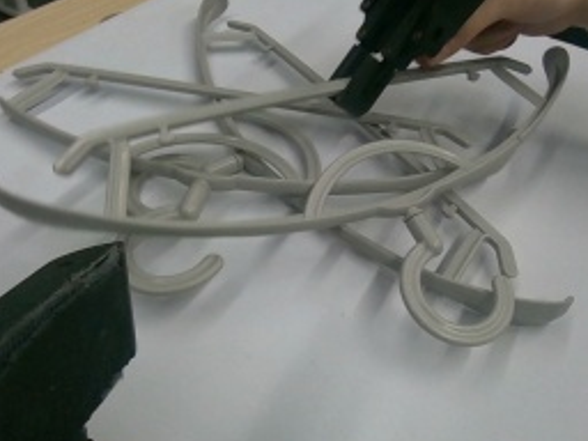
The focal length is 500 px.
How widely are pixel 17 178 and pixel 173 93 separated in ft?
0.449

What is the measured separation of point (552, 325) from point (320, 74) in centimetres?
28.9

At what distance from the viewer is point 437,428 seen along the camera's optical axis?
243mm

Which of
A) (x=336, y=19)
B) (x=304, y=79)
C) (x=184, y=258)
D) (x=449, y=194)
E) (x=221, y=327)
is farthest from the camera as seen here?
(x=336, y=19)

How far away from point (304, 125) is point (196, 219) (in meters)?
0.136

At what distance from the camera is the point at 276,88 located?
1.422 ft

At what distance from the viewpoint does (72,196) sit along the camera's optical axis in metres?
0.332

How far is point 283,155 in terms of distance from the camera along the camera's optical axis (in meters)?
0.369

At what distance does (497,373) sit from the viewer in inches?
10.46

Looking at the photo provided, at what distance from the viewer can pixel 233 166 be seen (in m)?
0.348

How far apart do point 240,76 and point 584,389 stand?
35.0 cm

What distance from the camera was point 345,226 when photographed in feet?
1.055

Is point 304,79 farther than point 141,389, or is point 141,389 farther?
point 304,79

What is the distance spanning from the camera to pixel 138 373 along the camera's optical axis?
25.3 cm

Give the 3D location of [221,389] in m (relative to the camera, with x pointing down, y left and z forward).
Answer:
(0.084, 0.036, 0.250)

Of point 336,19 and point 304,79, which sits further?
point 336,19

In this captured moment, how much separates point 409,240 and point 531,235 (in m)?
0.090

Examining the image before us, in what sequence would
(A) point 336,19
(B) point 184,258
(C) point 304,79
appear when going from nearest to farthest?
1. (B) point 184,258
2. (C) point 304,79
3. (A) point 336,19

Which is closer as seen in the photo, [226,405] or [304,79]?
[226,405]

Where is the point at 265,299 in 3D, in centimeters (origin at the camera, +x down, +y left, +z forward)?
(4.5, 1.6, 28.7)

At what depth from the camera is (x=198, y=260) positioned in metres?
0.303

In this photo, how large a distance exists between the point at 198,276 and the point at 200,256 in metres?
0.026

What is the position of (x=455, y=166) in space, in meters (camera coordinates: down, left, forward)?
(-0.038, -0.114, 0.343)
